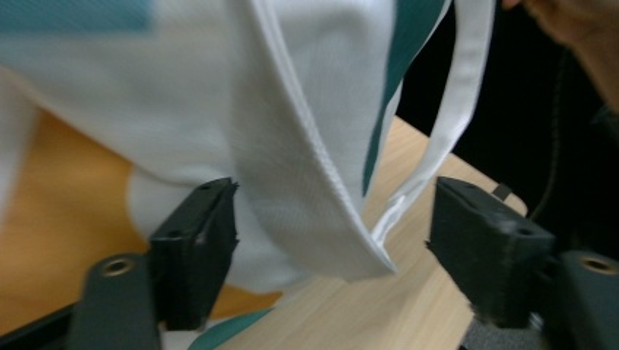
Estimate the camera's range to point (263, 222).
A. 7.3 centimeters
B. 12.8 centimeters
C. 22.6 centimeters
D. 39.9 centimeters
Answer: B
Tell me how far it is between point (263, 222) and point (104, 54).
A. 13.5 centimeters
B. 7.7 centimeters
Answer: B
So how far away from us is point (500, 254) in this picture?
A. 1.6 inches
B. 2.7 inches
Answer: B
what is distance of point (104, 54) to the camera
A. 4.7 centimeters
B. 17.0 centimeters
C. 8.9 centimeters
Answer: C
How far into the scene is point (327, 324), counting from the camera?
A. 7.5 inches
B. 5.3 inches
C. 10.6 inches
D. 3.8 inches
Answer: C
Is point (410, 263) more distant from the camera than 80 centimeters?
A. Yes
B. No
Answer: B
